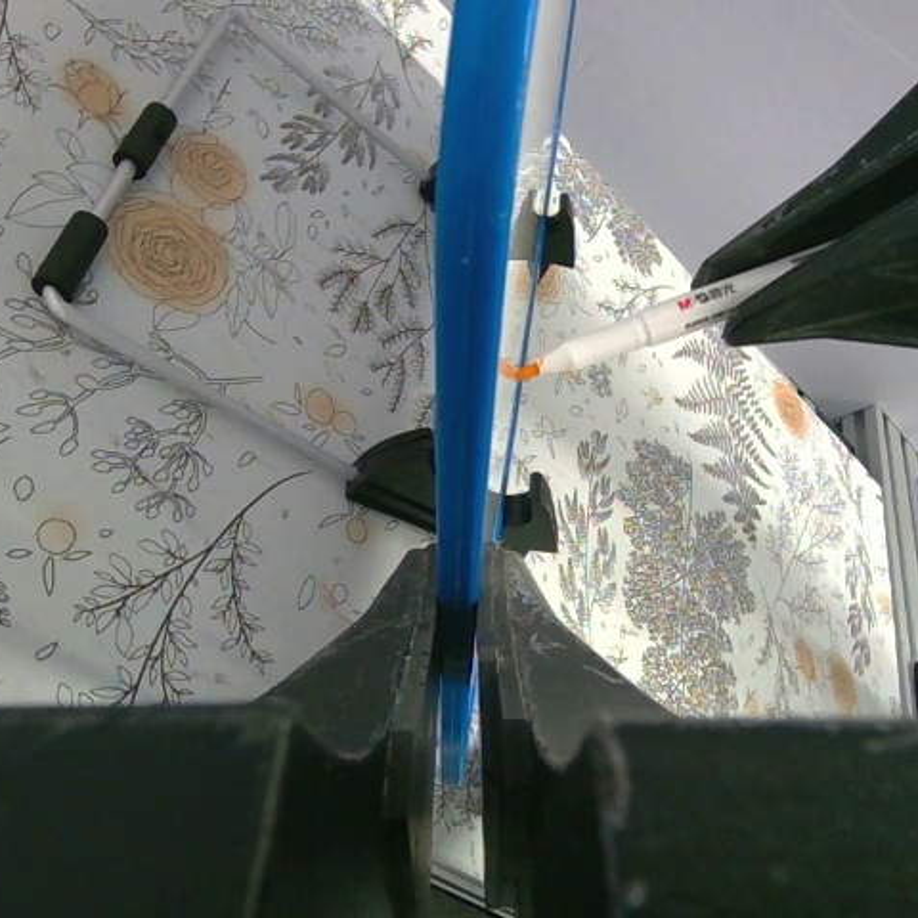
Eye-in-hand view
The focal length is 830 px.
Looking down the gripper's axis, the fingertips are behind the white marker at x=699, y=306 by 82 mm.
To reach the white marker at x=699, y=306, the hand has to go right.
